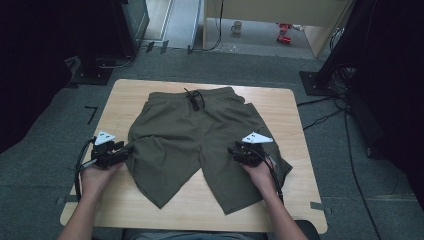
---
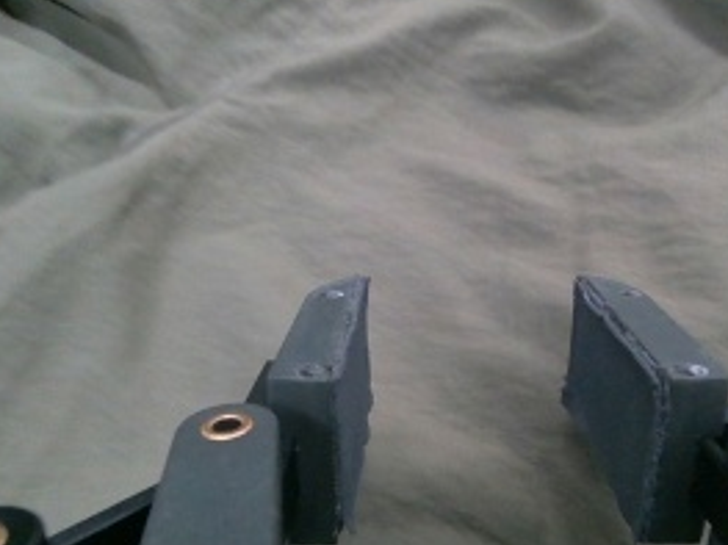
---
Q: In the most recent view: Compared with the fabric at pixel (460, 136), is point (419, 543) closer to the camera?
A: yes
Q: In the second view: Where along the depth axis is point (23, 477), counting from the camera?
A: 7in
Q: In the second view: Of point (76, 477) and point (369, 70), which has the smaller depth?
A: point (76, 477)
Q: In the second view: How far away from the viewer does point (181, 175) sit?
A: 9in
